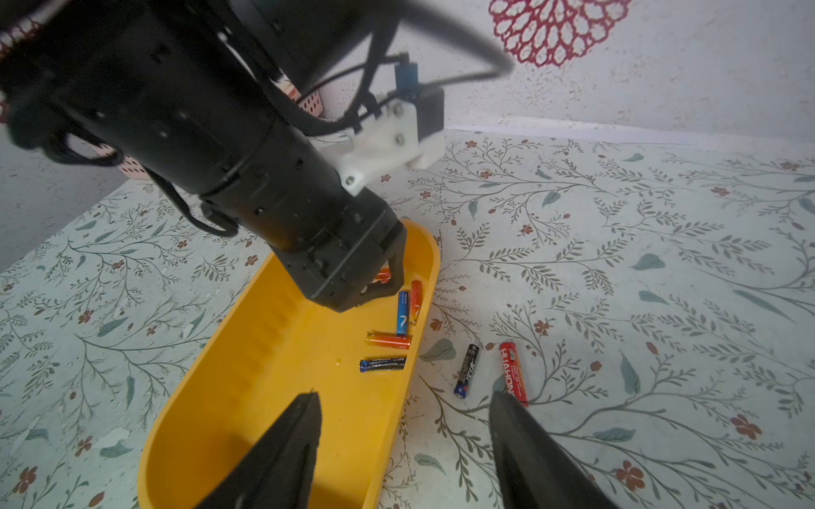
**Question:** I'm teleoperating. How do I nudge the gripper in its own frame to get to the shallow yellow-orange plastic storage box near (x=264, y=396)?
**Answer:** left 12.9 cm, down 14.0 cm and forward 11.3 cm

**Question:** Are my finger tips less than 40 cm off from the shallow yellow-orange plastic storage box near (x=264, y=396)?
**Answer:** yep

